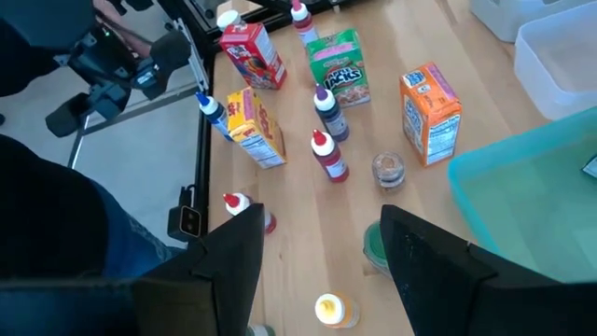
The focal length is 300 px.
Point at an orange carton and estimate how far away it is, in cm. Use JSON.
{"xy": [254, 129], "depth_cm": 41.3}
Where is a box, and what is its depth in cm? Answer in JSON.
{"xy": [245, 42], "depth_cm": 49.6}
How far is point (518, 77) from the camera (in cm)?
42.8
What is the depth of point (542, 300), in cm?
4.5
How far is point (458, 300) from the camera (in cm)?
6.4
